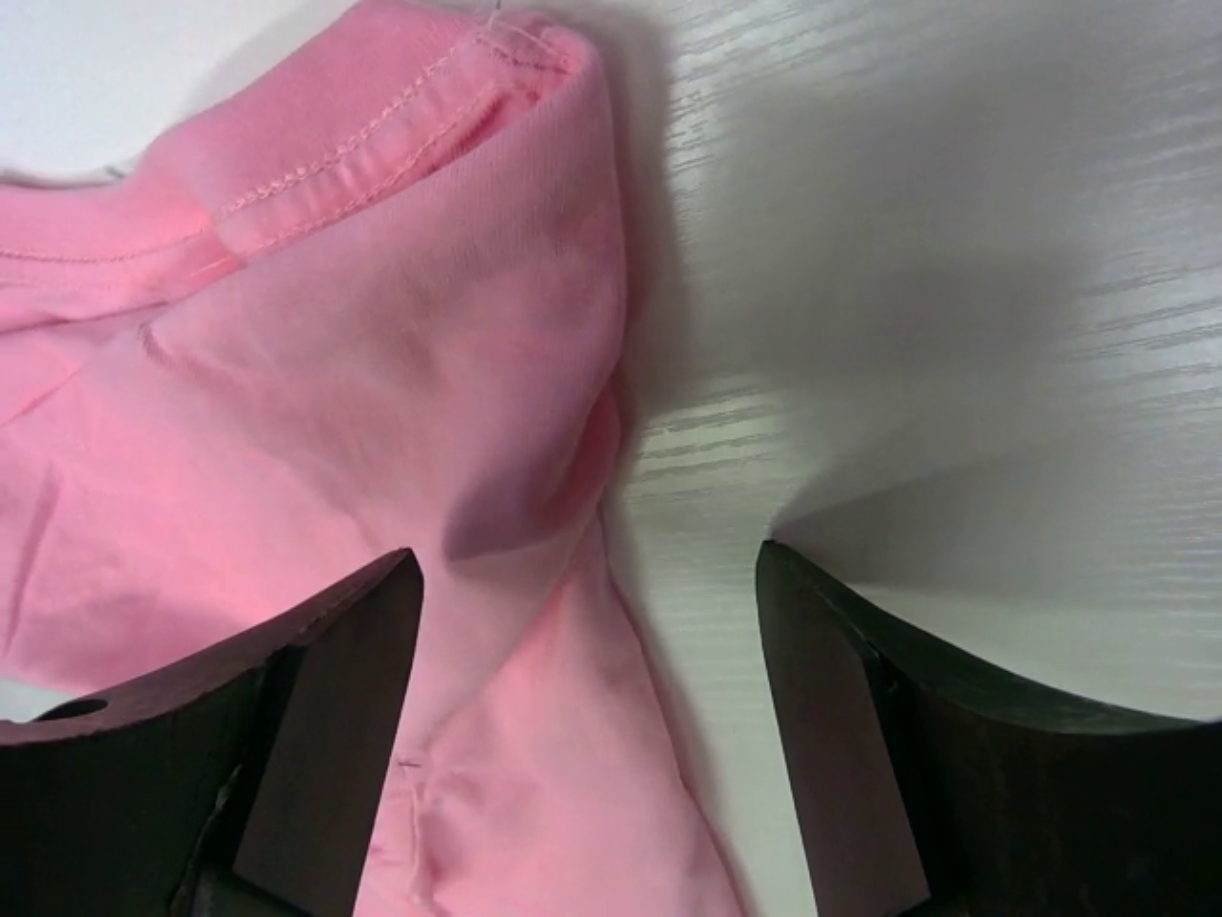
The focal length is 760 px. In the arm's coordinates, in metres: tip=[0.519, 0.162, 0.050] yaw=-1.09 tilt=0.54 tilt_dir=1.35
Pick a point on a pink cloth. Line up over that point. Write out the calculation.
Pink cloth: at (312, 348)
Going straight down, the gripper lands at: (621, 519)
Offset right in the image ~ -0.041 m
Offset up in the image ~ 0.045 m
Image right, in the arm's axes = (cos(yaw), sin(yaw)) = (cos(-1.09), sin(-1.09)) = (0.462, -0.887)
Image up, in the arm's axes = (-sin(yaw), cos(yaw)) = (0.887, 0.462)
Move = offset right * image right + offset up * image up = -0.041 * (0.462, -0.887) + 0.045 * (0.887, 0.462) = (0.021, 0.057) m
Target = tip + move = (0.519, 0.162) + (0.021, 0.057) = (0.540, 0.219) m
Length of the move = sqrt(0.021**2 + 0.057**2) = 0.061 m
Already lined up (within 0.02 m)? 0.061 >= 0.02, so no
